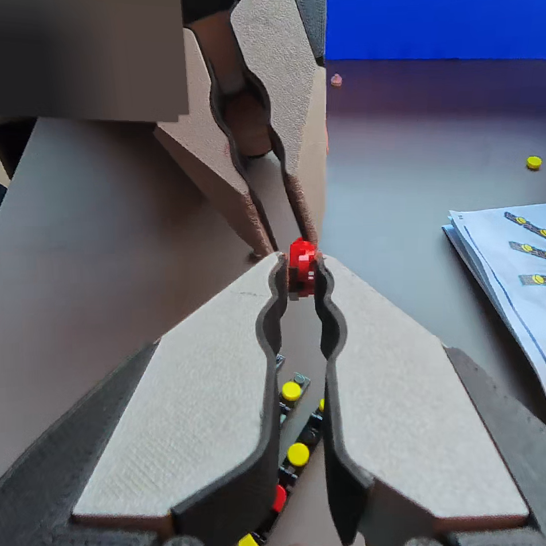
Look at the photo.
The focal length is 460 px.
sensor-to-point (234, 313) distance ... 106mm
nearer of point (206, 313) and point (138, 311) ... point (206, 313)
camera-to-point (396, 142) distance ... 295mm
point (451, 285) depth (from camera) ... 227mm
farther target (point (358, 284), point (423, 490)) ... point (358, 284)
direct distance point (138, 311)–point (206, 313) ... 138mm
